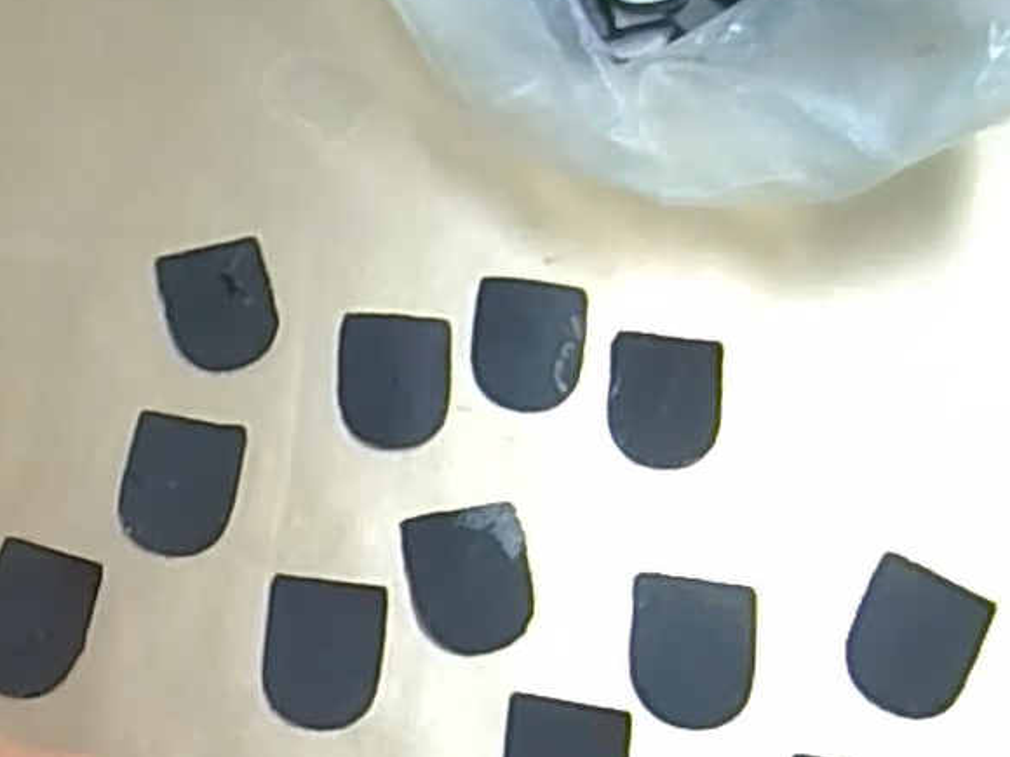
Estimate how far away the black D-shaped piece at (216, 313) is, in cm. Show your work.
Edges: (204, 246), (235, 371)
Actual size ≈ 3.3 cm
Size in pixels = √((235 − 204)² + (371 − 246)²) = 129 px
Focal length ≈ 1210 px
Depth = focal length × actual size / size in pixels = 1210 × 3.3 / 129 = 31.0 cm
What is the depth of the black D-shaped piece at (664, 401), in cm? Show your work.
Edges: (664, 336), (664, 471)
Actual size ≈ 3.3 cm
Size in pixels = 471 − 336 = 135 px
Depth = focal length × actual size / size in pixels = 1210 × 3.3 / 135 = 29.6 cm
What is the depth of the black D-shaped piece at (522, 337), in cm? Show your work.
Edges: (528, 280), (528, 413)
Actual size ≈ 3.3 cm
Size in pixels = 413 − 280 = 133 px
Depth = focal length × actual size / size in pixels = 1210 × 3.3 / 133 = 30.0 cm
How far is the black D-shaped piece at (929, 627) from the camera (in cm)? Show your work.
Edges: (948, 579), (882, 711)
Actual size ≈ 3.3 cm
Size in pixels = √((948 − 882)² + (711 − 579)²) = 148 px
Depth = focal length × actual size / size in pixels = 1210 × 3.3 / 148 = 27.0 cm
